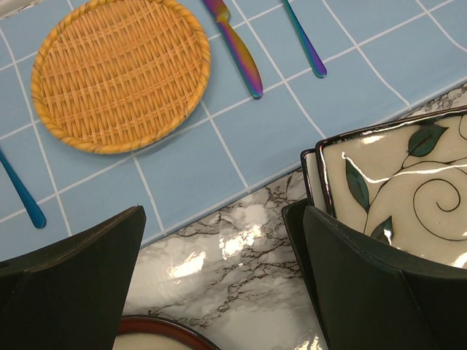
> Suppose you tipped the photo onto its side so its top edge faced right. Which of the knife at pixel (250, 68) or the spoon at pixel (33, 209) would sit nearer the left edge?
the spoon
> Of the knife at pixel (250, 68) and the spoon at pixel (33, 209), how many sit further right in the photo than the spoon at pixel (33, 209): one or none?
one
> From the camera's view, the space between the spoon at pixel (33, 209) and the knife at pixel (250, 68) lies on which side of the spoon at pixel (33, 209), right or left?
right
